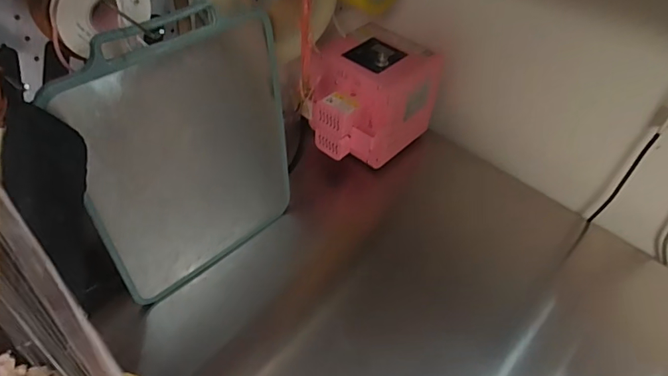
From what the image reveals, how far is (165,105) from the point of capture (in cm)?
53.4

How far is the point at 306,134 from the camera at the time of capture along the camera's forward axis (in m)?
0.965

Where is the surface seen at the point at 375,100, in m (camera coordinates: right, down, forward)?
(0.072, -0.152, 0.796)

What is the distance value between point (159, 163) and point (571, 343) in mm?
1031

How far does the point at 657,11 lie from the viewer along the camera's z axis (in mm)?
731

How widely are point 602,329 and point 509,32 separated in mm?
679

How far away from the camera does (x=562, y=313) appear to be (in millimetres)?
1085

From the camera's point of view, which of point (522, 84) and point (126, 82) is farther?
point (522, 84)

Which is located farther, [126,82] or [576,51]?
[576,51]

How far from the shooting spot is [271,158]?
0.712 m

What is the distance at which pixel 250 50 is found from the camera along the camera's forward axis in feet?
1.932

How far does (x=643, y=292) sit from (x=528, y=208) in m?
0.266

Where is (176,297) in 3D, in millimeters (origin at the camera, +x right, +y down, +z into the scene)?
(-246, 172, 716)

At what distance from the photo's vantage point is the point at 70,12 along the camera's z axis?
45.6 cm

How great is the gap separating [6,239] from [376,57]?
0.625 m

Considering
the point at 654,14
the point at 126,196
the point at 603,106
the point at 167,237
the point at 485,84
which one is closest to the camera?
the point at 126,196

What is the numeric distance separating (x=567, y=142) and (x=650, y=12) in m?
0.285

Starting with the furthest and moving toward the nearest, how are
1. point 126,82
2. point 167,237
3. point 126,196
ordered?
point 167,237
point 126,196
point 126,82

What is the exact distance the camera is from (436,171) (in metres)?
1.045

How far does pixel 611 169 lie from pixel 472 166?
261 mm

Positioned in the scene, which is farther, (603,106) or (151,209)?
(603,106)

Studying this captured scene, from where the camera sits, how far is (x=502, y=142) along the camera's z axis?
42.24 inches

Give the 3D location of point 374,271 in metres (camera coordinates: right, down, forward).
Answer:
(0.106, 0.220, 1.205)
